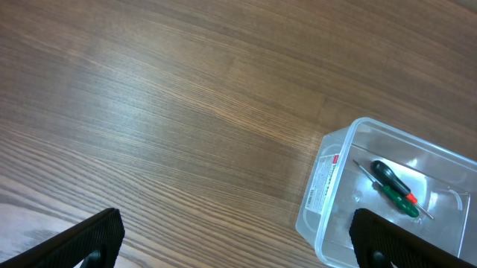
(1) What is the fingertip distance to the black-and-red screwdriver at column 388, row 179?
(A) 35.2 inches (B) 14.8 inches (C) 9.6 inches (D) 22.8 inches
Solution: B
